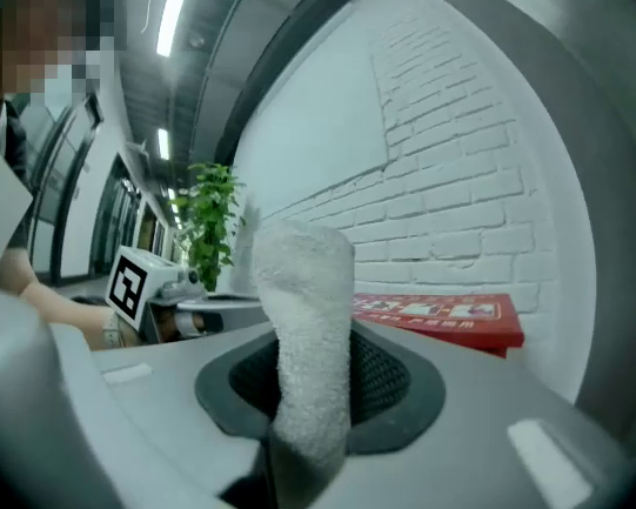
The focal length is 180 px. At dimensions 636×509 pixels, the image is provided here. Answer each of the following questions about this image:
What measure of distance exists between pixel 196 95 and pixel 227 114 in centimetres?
64.1

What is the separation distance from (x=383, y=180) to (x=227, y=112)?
3.076m

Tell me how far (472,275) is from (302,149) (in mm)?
986

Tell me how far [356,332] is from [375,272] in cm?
46.2

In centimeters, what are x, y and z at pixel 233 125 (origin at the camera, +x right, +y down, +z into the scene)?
(-154.1, -224.5, 250.0)

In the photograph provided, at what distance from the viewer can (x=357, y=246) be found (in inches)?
23.10

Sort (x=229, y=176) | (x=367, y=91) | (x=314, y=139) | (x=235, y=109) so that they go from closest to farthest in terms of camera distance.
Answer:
(x=367, y=91) → (x=314, y=139) → (x=229, y=176) → (x=235, y=109)

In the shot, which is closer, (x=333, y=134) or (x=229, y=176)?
(x=333, y=134)

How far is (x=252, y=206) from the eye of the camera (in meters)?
1.518

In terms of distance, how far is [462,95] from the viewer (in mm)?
289

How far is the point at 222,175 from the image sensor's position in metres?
1.289

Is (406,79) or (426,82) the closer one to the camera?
(426,82)

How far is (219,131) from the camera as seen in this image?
249.4 centimetres

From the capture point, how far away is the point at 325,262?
0.091 m

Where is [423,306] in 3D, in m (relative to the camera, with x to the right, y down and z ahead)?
(0.185, 0.096, 0.283)

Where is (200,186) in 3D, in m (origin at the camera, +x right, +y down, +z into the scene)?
(-0.907, -0.499, 1.160)

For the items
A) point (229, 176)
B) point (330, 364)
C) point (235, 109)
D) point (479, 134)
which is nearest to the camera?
point (330, 364)

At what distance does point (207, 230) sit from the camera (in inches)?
52.36

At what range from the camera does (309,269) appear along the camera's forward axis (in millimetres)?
86

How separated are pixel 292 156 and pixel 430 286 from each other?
102.8 centimetres

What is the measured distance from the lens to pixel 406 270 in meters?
0.452

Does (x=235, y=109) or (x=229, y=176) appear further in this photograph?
(x=235, y=109)

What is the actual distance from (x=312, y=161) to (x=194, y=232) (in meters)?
0.966
